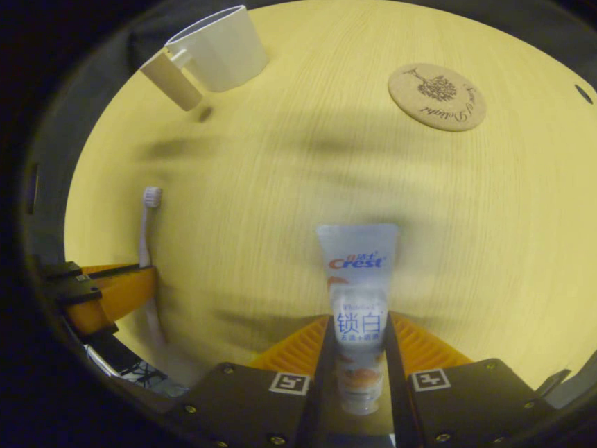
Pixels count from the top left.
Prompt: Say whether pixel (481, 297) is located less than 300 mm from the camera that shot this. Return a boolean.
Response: True

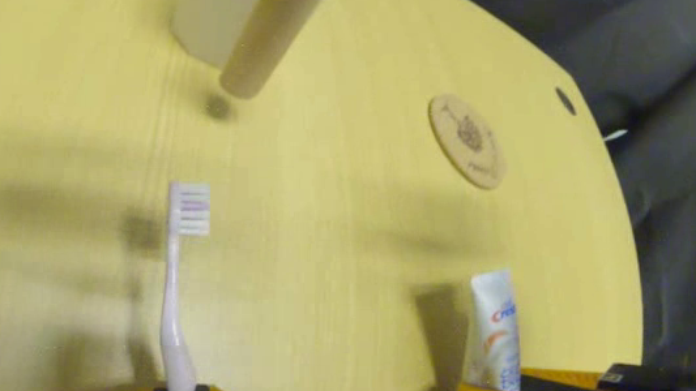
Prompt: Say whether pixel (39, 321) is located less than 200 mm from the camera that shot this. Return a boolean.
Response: True

